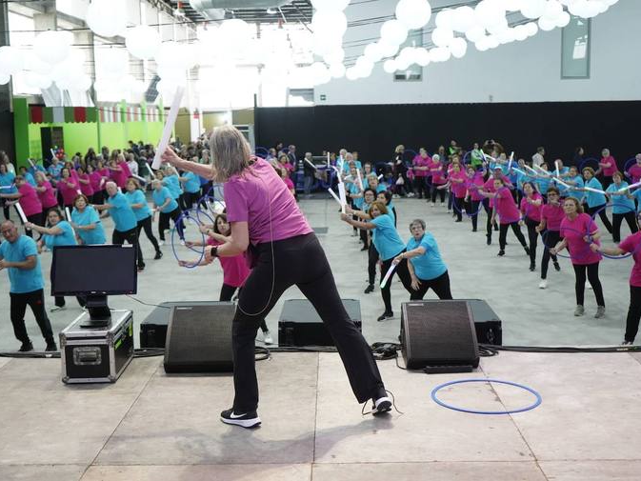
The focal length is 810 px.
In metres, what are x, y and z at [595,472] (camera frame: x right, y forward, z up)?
(1.34, 3.94, -1.13)

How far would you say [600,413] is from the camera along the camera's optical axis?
4704 millimetres

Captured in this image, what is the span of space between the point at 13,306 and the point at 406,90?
2390 centimetres

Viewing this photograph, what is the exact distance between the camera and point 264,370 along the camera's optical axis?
18.7ft

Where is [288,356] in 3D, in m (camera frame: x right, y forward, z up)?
(-0.24, 5.97, -0.86)

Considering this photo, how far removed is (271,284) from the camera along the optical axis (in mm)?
4471

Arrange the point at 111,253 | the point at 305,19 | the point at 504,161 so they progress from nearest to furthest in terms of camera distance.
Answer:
the point at 111,253, the point at 504,161, the point at 305,19

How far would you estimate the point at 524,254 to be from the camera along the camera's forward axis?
15.5 metres

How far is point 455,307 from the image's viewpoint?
18.8ft

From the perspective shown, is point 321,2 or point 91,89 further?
point 91,89

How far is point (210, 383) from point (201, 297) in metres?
6.88

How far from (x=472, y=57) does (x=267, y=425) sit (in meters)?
27.3

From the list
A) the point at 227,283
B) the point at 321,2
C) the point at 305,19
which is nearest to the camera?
the point at 227,283

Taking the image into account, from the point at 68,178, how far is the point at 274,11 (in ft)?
62.0

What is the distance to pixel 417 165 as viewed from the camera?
85.3 ft

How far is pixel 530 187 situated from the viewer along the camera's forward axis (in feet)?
45.9

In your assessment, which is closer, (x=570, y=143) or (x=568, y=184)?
(x=568, y=184)

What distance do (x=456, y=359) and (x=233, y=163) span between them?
219cm

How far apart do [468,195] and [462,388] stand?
14612mm

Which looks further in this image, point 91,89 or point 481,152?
point 91,89

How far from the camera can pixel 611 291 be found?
39.6 feet

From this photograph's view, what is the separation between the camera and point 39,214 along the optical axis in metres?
16.7

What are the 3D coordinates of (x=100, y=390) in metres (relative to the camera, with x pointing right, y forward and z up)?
(-1.45, 5.35, -0.99)
